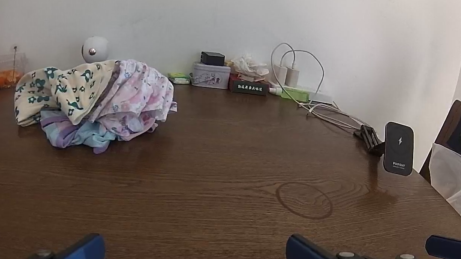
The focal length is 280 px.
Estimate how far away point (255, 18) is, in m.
0.738
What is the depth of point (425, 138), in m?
0.971
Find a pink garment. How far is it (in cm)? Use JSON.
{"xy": [138, 99], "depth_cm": 37.2}
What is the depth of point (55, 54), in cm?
74.4
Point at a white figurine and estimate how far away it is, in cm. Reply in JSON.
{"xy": [94, 48], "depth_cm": 65.9}
